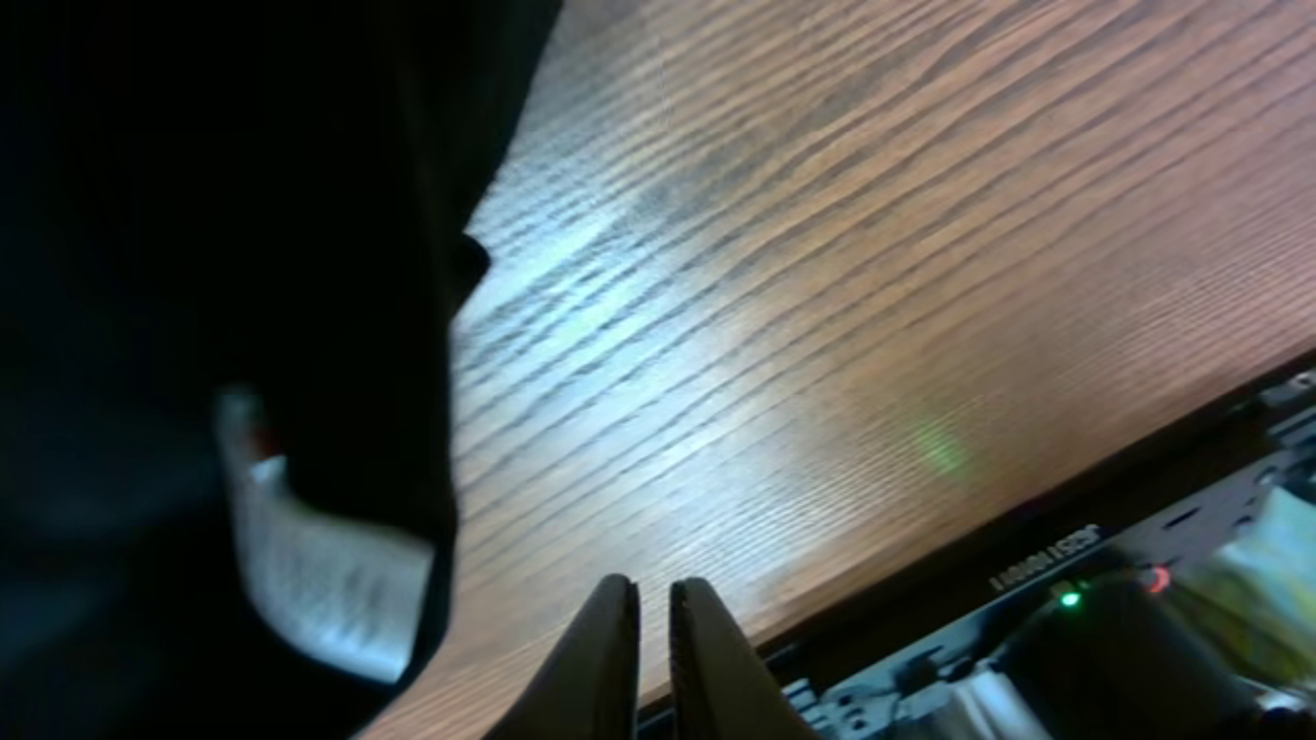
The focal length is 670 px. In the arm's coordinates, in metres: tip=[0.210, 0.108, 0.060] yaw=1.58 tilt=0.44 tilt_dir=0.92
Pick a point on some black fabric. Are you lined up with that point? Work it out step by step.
Black fabric: pixel (253, 144)
Going straight down, the gripper lands at: (543, 338)
Error right in the image ≈ -0.042 m
Error up in the image ≈ 0.047 m
Image right, in the arm's axes = (cos(yaw), sin(yaw)) = (cos(1.58), sin(1.58)) = (-0.009, 1.000)
Image up, in the arm's axes = (-sin(yaw), cos(yaw)) = (-1.000, -0.009)
Move = error right · image right + error up · image up = -0.042 · (-0.009, 1.000) + 0.047 · (-1.000, -0.009) = (-0.047, -0.042) m
Target = tip + move = (0.210, 0.108) + (-0.047, -0.042) = (0.163, 0.066) m
Length of the move = √((-0.047)² + (-0.042)²) = 0.063 m
Lined up (within 0.02 m)? 0.063 ≥ 0.02, so no
